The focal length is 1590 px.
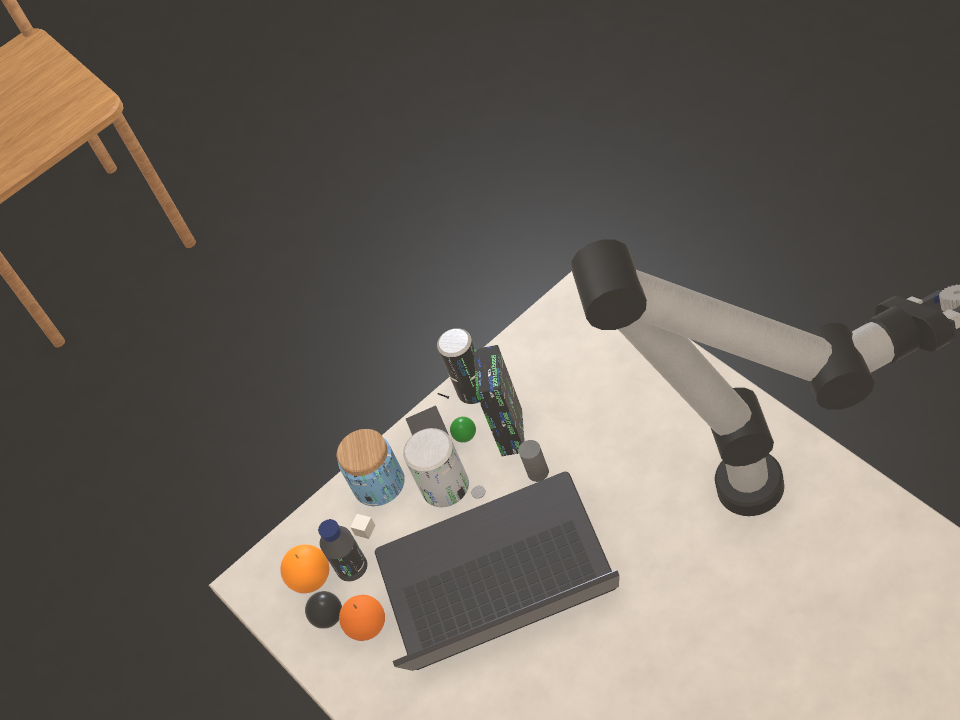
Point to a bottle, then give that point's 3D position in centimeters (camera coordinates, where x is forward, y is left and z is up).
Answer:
(342, 551), at (227.2, 19.6, -27.3)

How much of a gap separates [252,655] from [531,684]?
40.27 inches

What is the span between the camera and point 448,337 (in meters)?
2.39

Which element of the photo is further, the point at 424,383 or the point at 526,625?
the point at 424,383

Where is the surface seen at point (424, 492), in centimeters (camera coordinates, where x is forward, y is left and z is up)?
(234.9, 8.2, -19.6)

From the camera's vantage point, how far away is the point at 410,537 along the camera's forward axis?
92.17 inches

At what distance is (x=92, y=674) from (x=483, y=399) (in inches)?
49.39

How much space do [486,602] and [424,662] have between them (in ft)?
0.47

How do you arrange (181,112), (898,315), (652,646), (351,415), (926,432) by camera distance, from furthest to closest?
(181,112) → (351,415) → (926,432) → (652,646) → (898,315)

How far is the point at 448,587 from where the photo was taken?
7.464ft

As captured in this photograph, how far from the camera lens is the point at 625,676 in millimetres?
2145

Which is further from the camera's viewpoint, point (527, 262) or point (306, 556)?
point (527, 262)

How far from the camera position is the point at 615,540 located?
2.27 meters

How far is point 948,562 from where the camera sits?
6.998 feet

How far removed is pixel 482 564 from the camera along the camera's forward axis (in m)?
2.28

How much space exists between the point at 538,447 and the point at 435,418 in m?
0.19

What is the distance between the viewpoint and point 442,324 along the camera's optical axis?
3.42 m

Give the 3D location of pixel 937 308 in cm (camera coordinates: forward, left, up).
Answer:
(315.3, -90.6, 10.2)
